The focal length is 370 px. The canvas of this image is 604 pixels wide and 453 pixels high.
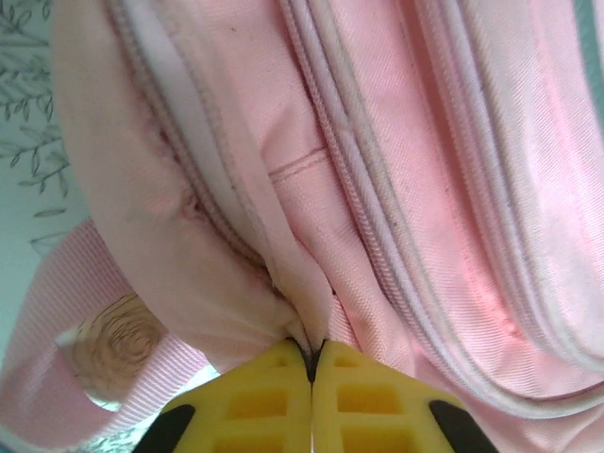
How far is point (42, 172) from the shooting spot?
0.347 ft

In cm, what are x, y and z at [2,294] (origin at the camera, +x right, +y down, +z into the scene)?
(-8.7, 1.9, 10.4)

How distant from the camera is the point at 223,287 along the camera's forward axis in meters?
0.10

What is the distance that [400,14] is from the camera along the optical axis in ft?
0.32

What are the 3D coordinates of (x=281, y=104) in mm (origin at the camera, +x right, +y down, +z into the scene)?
(-6, -32, 96)

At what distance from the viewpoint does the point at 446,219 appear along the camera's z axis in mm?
111

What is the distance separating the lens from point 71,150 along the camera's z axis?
0.311ft

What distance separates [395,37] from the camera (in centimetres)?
9.8

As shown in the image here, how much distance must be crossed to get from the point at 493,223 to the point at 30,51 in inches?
5.59

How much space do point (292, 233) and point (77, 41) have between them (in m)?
0.07

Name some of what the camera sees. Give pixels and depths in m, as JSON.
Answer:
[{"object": "pink student bag", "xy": [425, 142], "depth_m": 0.105}]

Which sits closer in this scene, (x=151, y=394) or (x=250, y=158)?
(x=250, y=158)

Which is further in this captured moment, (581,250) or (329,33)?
(581,250)

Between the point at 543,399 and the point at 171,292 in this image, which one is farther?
the point at 543,399

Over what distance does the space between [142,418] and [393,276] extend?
0.09 metres

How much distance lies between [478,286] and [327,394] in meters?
0.07

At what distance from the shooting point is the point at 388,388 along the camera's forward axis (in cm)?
6.9

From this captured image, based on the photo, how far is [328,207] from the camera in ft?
0.33
